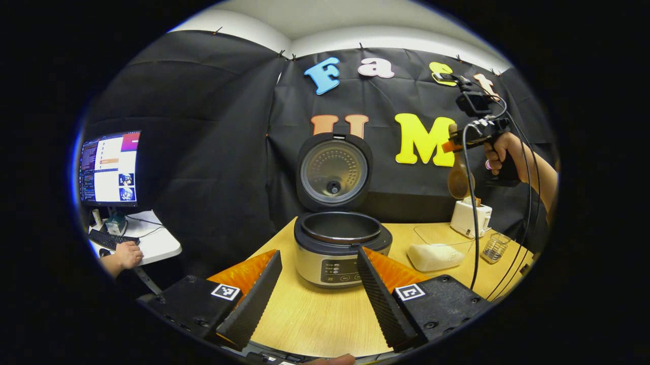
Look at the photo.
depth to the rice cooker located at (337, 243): 10.4in
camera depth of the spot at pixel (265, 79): 30.1in
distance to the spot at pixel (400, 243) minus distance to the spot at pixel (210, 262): -3.8in
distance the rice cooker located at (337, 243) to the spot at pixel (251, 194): 26.6in
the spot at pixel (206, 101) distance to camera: 20.8in
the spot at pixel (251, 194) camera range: 31.2in
